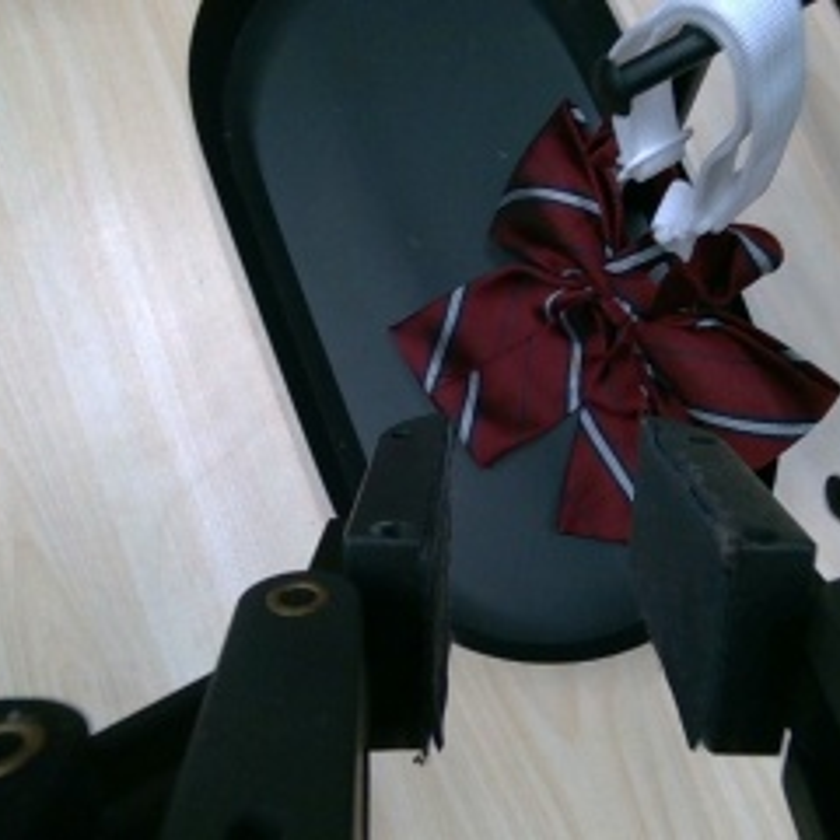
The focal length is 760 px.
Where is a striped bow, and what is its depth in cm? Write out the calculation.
Location: (600, 334)
Edges: (513, 267), (770, 461)
Size in the image = √((770 - 513)² + (461 - 267)²) = 322 px
True size ≈ 11.2 cm
Depth = focal length × true size / size in the image = 760 × 11.2 / 322 = 26.4 cm
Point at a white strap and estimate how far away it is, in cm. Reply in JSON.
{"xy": [764, 33], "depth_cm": 10.4}
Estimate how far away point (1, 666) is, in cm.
28.8
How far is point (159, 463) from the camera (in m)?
0.292
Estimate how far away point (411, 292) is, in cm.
28.8
